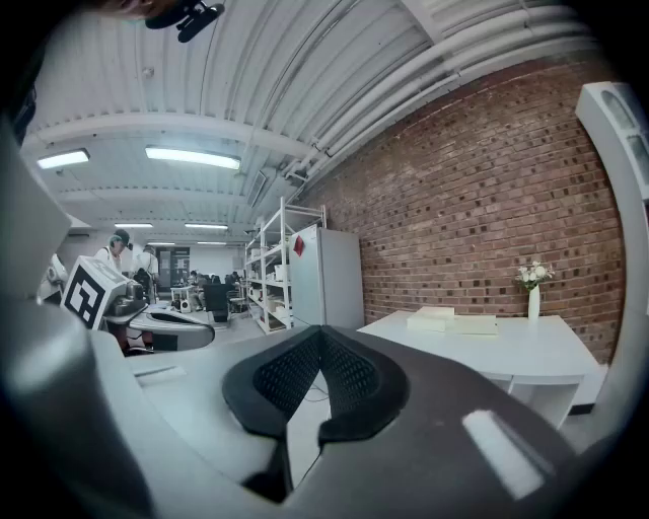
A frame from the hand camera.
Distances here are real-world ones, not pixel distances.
Please determine how far apart point (237,221) and point (355,199) are. Answer in a sentence. -> The vector from point (237,221) to point (355,199) has a length of 4.12 meters.
From the camera's viewpoint, is point (355,199) closer in than point (438,182)? (Y/N) -> N.
distance camera point (308,114)
Answer in a sentence. -> From where the picture was taken, point (308,114) is about 1.45 meters away.
Guess how far point (254,257) is from the lens. Answer in a sentence. -> The distance from the camera to point (254,257) is 2.97 meters.
